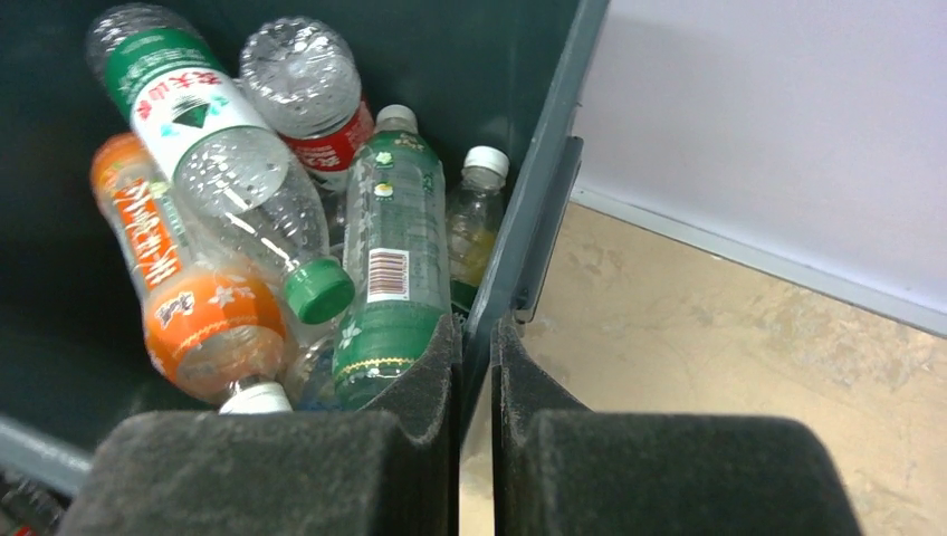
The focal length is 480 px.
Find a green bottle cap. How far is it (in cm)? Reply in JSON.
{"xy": [321, 289], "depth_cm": 21.1}
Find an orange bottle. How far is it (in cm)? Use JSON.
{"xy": [214, 329], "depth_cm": 22.0}
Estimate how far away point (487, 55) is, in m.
0.26
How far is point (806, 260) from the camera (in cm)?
50.0
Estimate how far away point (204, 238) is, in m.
0.23
